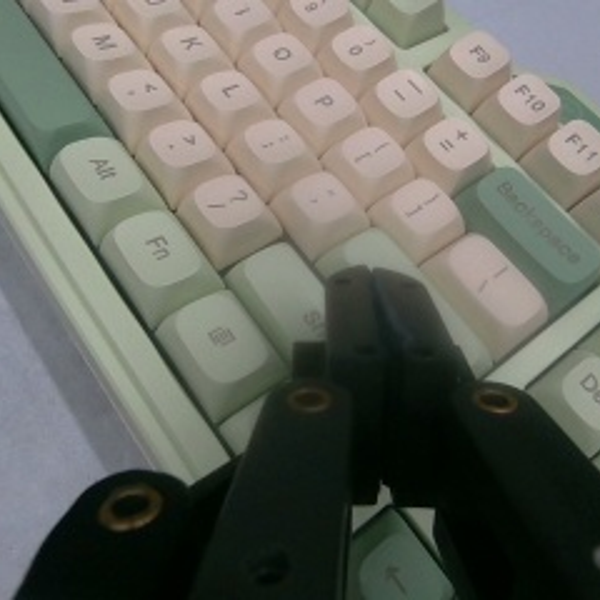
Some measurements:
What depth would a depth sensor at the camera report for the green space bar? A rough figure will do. 124 mm.
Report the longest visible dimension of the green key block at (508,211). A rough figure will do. 35 mm.
